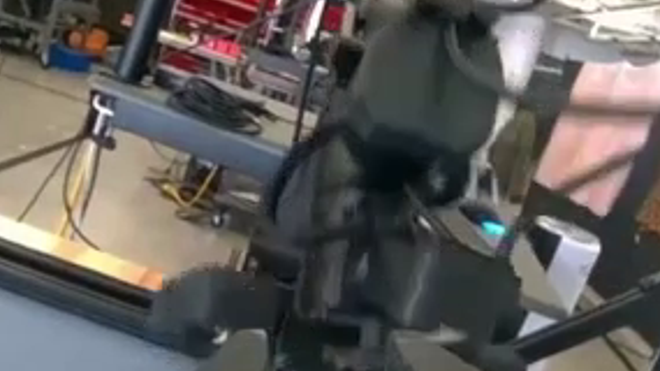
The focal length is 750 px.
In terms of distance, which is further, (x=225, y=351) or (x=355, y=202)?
(x=355, y=202)

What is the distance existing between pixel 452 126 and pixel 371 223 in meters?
0.062

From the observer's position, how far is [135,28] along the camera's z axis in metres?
1.169

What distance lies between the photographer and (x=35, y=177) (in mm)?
3730

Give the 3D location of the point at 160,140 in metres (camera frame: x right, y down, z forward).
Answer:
(-0.258, -0.068, 1.126)

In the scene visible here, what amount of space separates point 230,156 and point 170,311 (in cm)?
80.8

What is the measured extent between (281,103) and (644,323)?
0.784 metres

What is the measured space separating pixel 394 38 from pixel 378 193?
75 mm

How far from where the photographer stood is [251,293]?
31.5cm

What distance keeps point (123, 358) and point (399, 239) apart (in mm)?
381

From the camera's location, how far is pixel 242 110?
1.206m

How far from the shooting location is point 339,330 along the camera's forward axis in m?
0.343

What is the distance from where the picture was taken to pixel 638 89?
448.2 cm

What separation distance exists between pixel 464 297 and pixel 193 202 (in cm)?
363.8

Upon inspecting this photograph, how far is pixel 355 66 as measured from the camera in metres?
0.338

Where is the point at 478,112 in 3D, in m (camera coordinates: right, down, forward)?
(0.061, -0.030, 0.322)

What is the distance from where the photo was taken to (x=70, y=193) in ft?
4.267

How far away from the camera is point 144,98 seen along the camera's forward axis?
3.696 feet

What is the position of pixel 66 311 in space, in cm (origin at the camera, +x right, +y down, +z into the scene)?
(-24.5, 11.7, 66.9)
